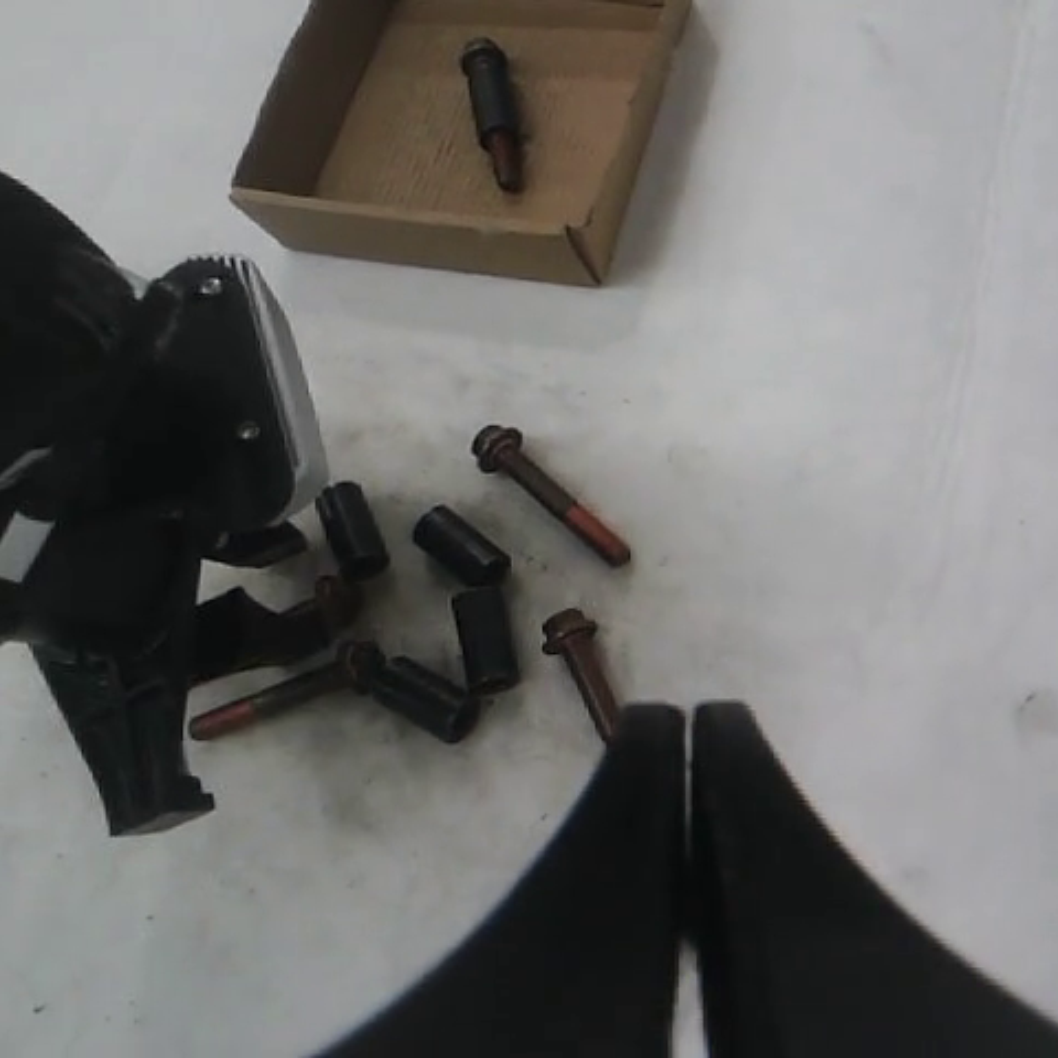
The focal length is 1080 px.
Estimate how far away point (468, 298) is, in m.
0.448
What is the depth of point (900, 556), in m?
0.368
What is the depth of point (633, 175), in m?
0.448
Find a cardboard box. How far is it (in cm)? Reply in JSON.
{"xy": [411, 239], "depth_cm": 43.5}
